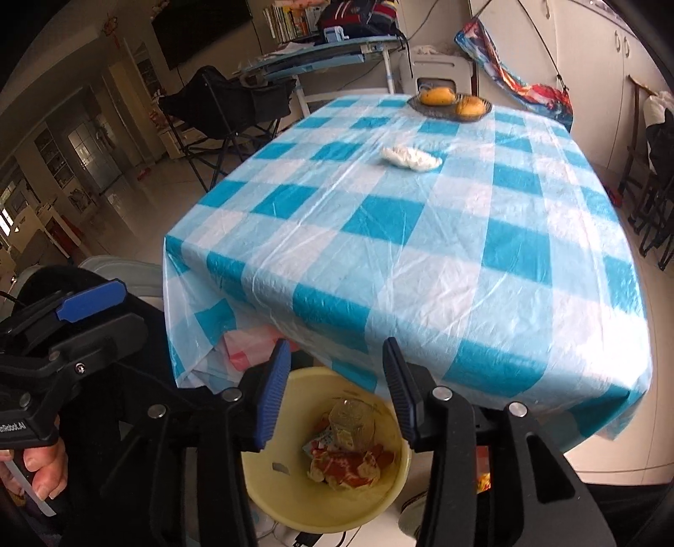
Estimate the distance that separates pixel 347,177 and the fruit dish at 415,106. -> about 25.3 cm
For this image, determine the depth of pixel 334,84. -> about 128.3 cm
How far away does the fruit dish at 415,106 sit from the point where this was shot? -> about 35.4 cm
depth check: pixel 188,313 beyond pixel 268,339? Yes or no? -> no
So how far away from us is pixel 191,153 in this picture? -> about 104.5 cm
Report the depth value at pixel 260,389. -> about 8.1 cm
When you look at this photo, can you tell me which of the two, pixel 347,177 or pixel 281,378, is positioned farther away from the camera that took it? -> pixel 347,177
